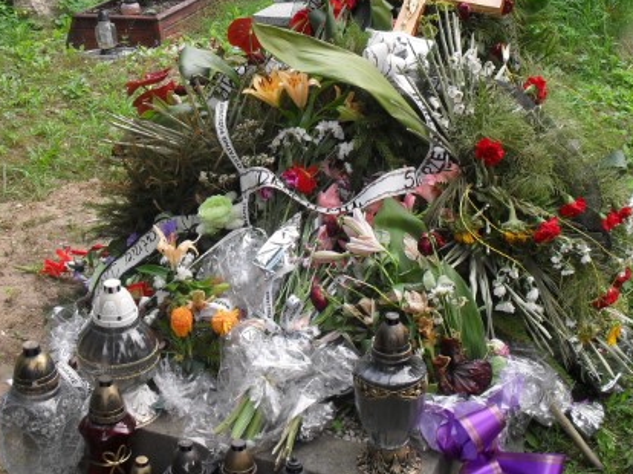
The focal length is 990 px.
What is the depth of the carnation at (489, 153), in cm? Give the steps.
Edges: (473, 152), (505, 152)
Actual span ≈ 8.8 cm
Span in pixels = 505 - 473 = 32 px
Distance = focal length * actual span / span in pixels = 990 * 8.8 / 32 = 272.2 cm
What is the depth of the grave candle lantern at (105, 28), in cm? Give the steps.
Edges: (101, 9), (109, 53)
Actual span ≈ 25.2 cm
Span in pixels = sqrt((109 - 101)^2 + (53 - 9)^2) = 45 px
Distance = focal length * actual span / span in pixels = 990 * 25.2 / 45 = 554.4 cm
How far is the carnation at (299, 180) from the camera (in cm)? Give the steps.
Edges: (281, 178), (318, 178)
Actual span ≈ 9.0 cm
Span in pixels = 318 - 281 = 37 px
Distance = focal length * actual span / span in pixels = 990 * 9.0 / 37 = 240.8 cm
